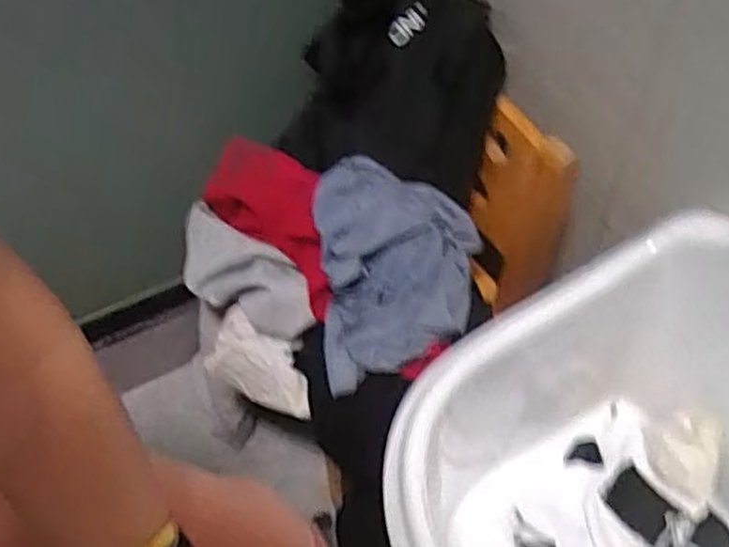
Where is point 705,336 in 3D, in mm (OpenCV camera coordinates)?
(303, 56, 647)

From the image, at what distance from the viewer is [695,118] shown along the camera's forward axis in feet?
2.096

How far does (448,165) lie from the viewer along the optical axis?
81.2cm

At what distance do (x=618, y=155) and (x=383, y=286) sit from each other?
262mm

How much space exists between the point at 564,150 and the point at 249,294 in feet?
1.158

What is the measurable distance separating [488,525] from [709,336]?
0.275 metres

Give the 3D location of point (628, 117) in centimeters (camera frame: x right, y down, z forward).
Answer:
(24.3, -14.3, 67.4)

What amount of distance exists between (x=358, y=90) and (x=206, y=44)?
0.184 m

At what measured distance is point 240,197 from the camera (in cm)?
82.2

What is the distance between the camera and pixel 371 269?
74.4cm

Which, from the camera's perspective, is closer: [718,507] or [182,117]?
[718,507]

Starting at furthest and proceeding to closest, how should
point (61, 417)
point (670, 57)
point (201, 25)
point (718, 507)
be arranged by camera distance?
point (201, 25) > point (718, 507) > point (670, 57) > point (61, 417)

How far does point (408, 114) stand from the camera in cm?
79.0

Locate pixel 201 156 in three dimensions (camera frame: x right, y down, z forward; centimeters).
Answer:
(-20.4, -14.7, 93.4)

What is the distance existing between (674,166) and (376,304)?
31.4 centimetres

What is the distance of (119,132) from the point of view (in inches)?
36.65

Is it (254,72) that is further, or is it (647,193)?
(254,72)

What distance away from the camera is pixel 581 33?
0.631 m

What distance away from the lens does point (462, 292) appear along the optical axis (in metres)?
0.766

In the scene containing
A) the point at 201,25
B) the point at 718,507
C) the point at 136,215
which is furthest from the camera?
the point at 136,215

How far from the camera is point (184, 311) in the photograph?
1.012 metres

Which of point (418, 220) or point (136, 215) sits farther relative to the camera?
point (136, 215)
